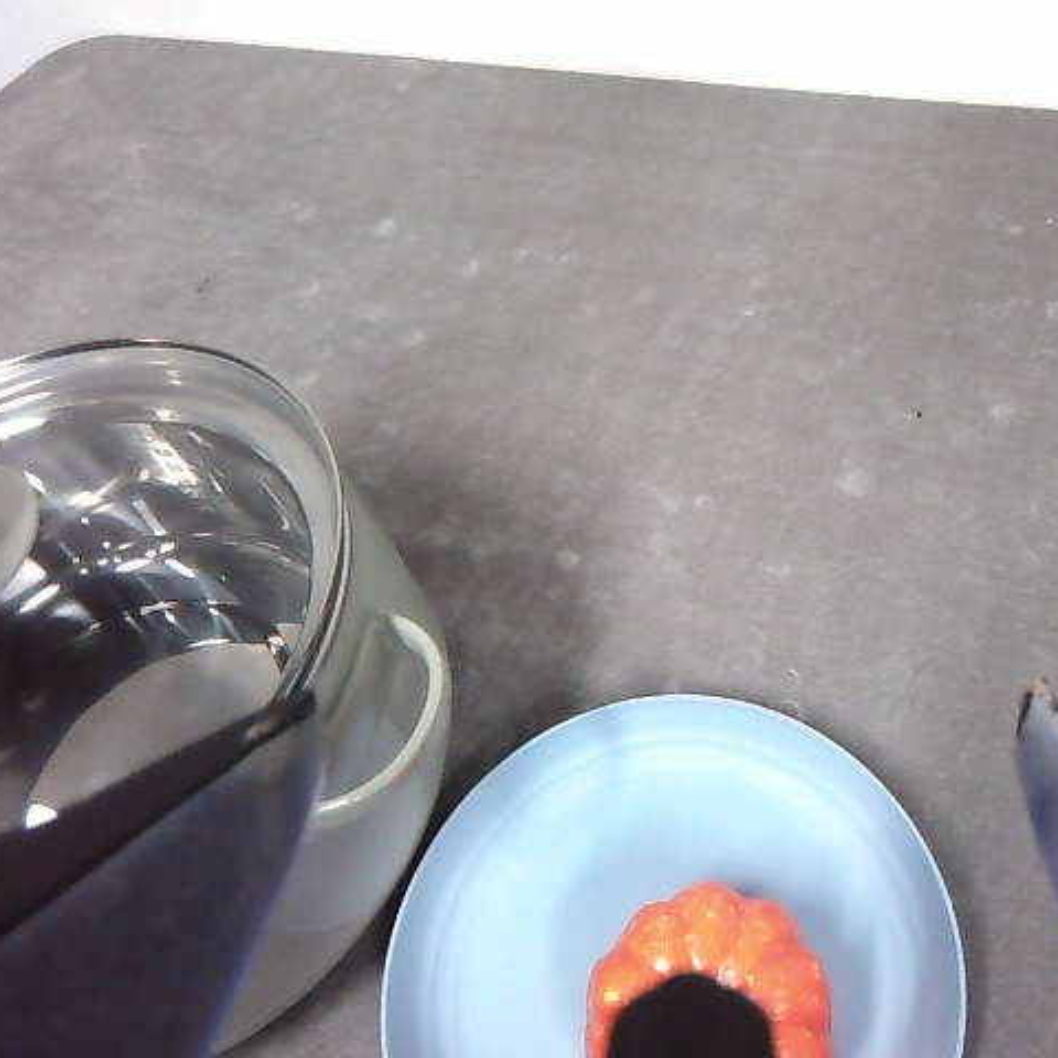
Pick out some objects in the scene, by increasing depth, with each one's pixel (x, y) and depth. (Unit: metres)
orange pumpkin: [752, 948]; 0.310 m
light blue plate: [499, 933]; 0.374 m

